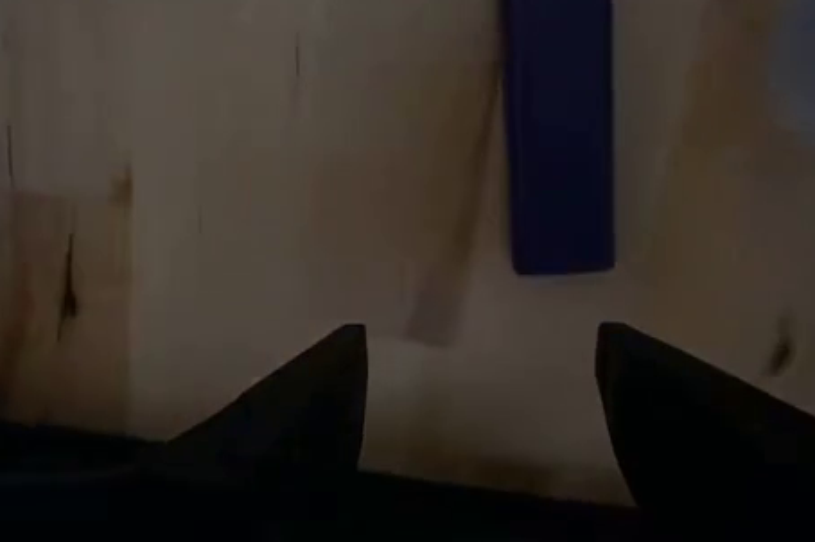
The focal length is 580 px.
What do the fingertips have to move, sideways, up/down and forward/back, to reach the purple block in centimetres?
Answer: right 2.2 cm, up 3.9 cm, forward 4.6 cm
